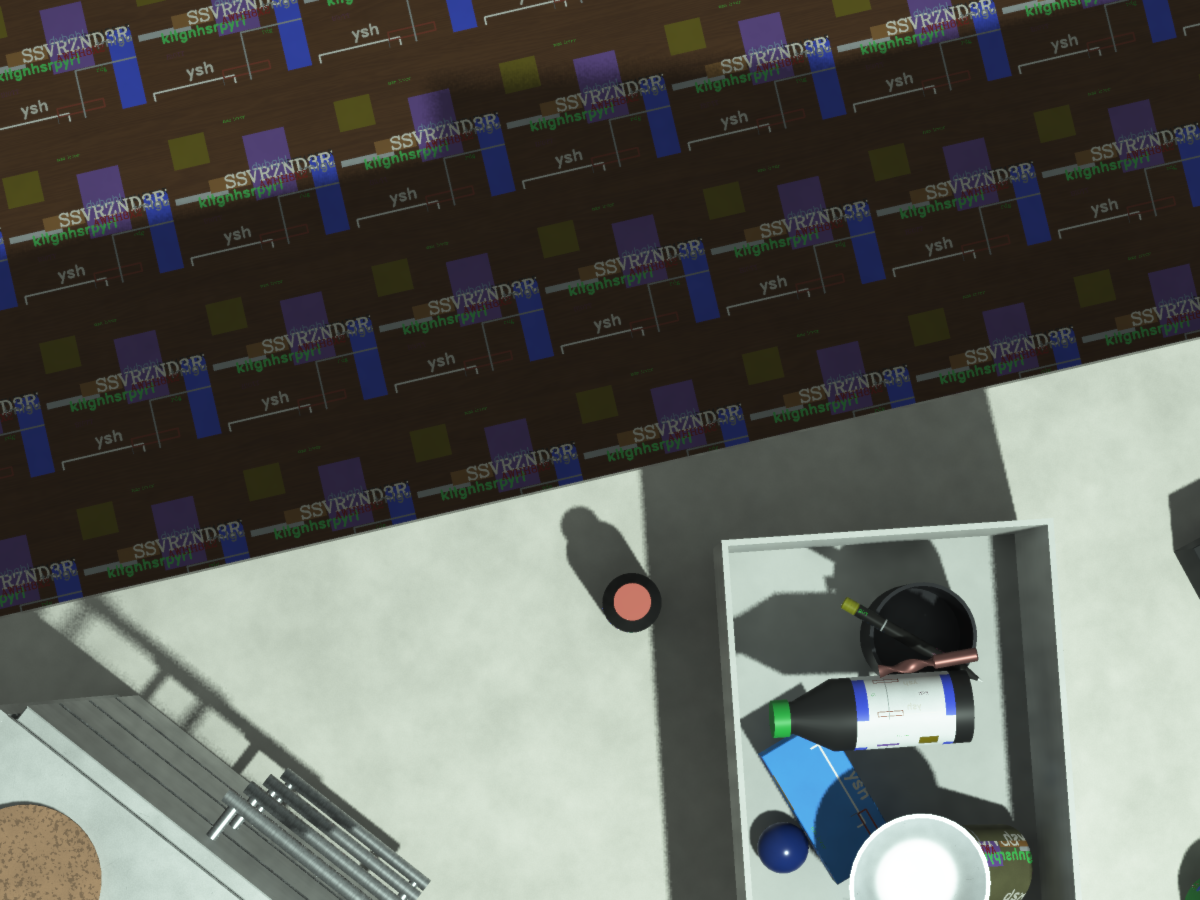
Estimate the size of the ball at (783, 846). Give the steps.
True span: about 4.1 cm
Edge pixels: (765, 865), (800, 830)
Apparent span = sqrt((800 - 765)^2 + (865 - 830)^2) = 49 px
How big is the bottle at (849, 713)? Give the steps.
True span: about 16.3 cm
Edge pixels: (769, 719), (973, 705)
Apparent span = sqrt((973 - 769)^2 + (719 - 705)^2) = 204 px
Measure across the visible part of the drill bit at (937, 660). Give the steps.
True span: about 7.9 cm
Edge pixels: (879, 671), (977, 654)
Apparent span = sqrt((977 - 879)^2 + (671 - 654)^2) = 99 px
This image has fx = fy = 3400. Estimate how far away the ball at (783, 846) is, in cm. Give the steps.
Depth = focal length * true span / apparent span = 3400 * 4.1 / 49 = 284.5 cm
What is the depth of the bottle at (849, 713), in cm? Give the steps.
Depth = focal length * true span / apparent span = 3400 * 16.3 / 204 = 271.7 cm
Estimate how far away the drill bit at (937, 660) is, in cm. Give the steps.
Depth = focal length * true span / apparent span = 3400 * 7.9 / 99 = 271.3 cm
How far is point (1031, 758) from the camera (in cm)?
286.2
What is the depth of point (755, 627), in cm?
287.1
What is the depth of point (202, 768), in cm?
270.8
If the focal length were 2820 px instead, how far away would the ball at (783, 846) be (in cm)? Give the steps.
Depth = focal length * true span / apparent span = 2820 * 4.1 / 49 = 236.0 cm
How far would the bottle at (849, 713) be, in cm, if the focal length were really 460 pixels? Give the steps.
Depth = focal length * true span / apparent span = 460 * 16.3 / 204 = 36.8 cm
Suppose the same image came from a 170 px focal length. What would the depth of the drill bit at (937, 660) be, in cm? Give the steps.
Depth = focal length * true span / apparent span = 170 * 7.9 / 99 = 13.6 cm
